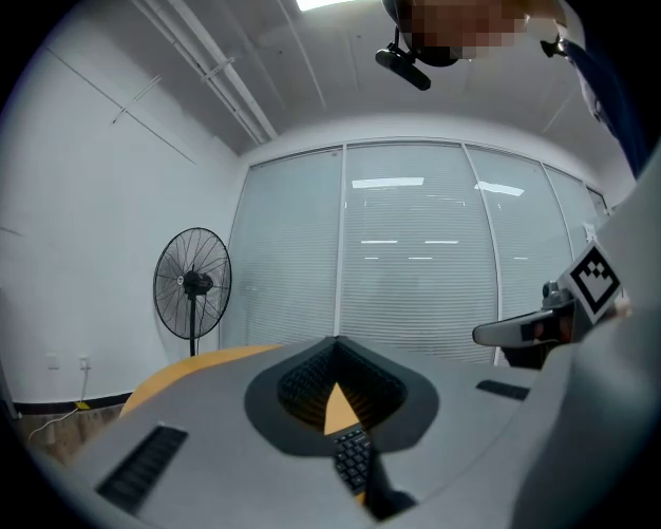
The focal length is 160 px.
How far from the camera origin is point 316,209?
3.863 ft

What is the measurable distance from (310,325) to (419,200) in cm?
115.0

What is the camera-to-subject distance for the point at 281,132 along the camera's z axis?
1494 millimetres

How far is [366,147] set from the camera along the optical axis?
3.859ft

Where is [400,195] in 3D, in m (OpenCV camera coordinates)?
(0.501, -0.491, 1.026)

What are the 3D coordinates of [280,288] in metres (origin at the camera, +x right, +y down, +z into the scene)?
(-0.367, 0.179, 1.134)

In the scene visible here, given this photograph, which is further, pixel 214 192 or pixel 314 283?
pixel 214 192

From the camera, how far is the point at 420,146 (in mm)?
1049

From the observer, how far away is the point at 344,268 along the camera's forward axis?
104.0 cm

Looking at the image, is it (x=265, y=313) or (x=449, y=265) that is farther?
(x=265, y=313)

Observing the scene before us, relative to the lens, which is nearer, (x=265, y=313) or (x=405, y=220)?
(x=405, y=220)

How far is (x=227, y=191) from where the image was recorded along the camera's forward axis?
4.889 ft

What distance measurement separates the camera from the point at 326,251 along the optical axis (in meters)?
1.09

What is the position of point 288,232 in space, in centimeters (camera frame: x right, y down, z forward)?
(-32.4, -24.6, 120.3)

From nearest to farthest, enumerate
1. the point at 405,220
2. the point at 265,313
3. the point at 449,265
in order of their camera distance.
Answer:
1. the point at 449,265
2. the point at 405,220
3. the point at 265,313

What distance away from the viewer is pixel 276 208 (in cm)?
128.2

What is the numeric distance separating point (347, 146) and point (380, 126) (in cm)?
40.6

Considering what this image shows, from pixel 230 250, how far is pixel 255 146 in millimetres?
1332

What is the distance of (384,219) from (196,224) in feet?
5.22

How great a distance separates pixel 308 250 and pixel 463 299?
1074mm

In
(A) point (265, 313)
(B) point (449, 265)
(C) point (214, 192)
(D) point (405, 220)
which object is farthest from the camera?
(C) point (214, 192)

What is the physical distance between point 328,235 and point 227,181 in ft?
4.57

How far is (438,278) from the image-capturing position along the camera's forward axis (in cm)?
86.9
